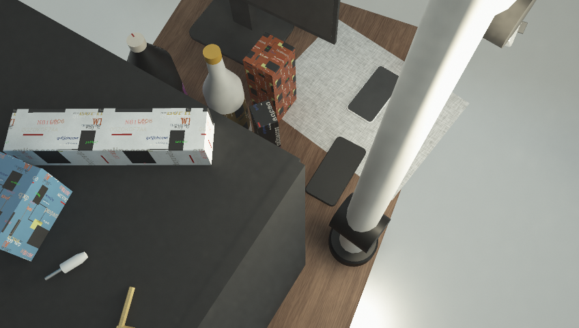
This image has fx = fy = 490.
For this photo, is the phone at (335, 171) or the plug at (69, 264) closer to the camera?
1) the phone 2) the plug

2

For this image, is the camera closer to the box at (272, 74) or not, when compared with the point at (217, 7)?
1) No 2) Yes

2

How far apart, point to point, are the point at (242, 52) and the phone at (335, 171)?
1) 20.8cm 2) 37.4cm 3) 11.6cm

2

